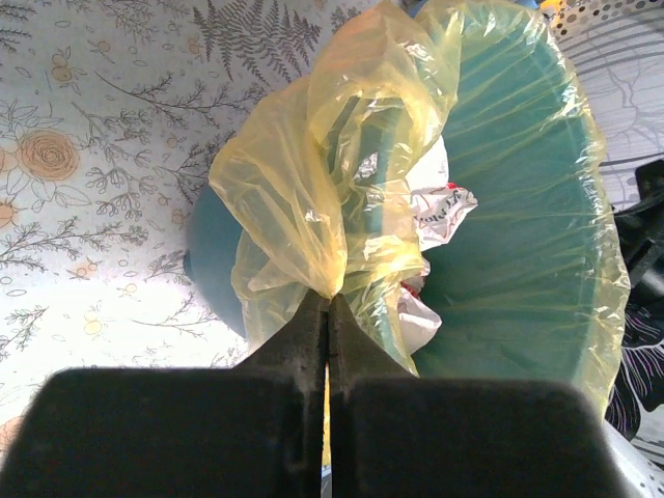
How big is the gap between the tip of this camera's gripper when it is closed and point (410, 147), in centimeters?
6.8

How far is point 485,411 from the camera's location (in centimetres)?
3.3

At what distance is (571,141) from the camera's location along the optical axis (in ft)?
0.907

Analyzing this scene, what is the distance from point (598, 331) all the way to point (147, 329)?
358 mm

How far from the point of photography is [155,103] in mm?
361

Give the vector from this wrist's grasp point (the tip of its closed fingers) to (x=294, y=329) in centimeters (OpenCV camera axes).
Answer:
(-0.7, 0.3, -4.7)

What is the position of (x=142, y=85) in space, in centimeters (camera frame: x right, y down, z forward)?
(-16.6, -15.1, 35.3)

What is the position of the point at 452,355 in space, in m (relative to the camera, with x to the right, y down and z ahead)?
(0.100, 0.081, 0.329)

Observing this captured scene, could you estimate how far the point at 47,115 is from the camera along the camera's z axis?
1.015 ft

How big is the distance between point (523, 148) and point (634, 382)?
681 mm

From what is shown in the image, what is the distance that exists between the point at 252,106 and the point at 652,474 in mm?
646

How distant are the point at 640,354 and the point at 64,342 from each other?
2.890 feet

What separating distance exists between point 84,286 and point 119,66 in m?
0.189

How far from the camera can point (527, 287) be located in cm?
31.1

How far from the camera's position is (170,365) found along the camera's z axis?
37.2 centimetres

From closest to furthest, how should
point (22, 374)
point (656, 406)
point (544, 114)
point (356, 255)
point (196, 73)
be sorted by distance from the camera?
point (356, 255) < point (544, 114) < point (22, 374) < point (196, 73) < point (656, 406)

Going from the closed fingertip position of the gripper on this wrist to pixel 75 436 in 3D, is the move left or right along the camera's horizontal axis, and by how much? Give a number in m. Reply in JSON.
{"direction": "left", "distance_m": 0.018}

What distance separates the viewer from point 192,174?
38.4cm

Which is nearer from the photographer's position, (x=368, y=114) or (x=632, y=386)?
(x=368, y=114)

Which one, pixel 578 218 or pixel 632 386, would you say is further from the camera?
pixel 632 386

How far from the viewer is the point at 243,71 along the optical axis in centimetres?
41.7

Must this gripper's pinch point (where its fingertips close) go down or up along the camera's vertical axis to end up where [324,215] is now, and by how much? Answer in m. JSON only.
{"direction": "up", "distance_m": 0.030}

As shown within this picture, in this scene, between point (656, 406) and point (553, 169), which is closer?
point (553, 169)

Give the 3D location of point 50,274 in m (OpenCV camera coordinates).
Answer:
(-0.220, 0.014, 0.313)

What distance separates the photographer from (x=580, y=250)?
0.943ft

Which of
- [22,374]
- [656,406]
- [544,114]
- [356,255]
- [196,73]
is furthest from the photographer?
[656,406]

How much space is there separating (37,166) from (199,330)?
193mm
